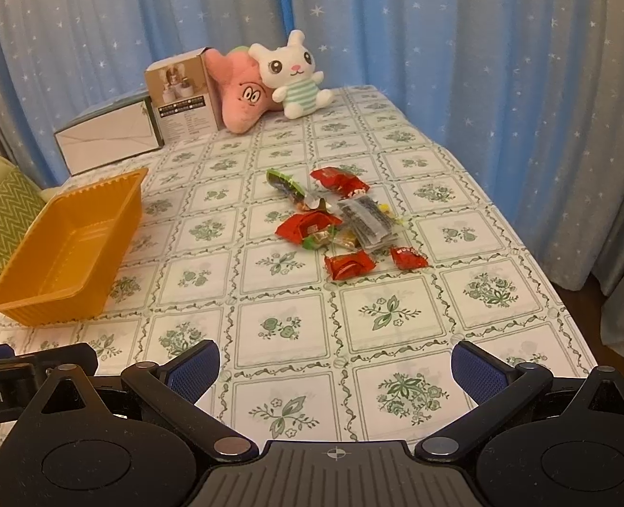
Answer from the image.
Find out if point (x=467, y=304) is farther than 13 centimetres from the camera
yes
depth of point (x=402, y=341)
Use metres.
approximately 0.289 metres
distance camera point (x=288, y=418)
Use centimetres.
approximately 25.3 centimetres
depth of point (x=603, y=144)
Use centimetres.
approximately 76.7 centimetres
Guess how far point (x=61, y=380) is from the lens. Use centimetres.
approximately 6.9 centimetres
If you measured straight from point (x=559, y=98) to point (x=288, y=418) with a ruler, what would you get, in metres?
approximately 1.083 metres
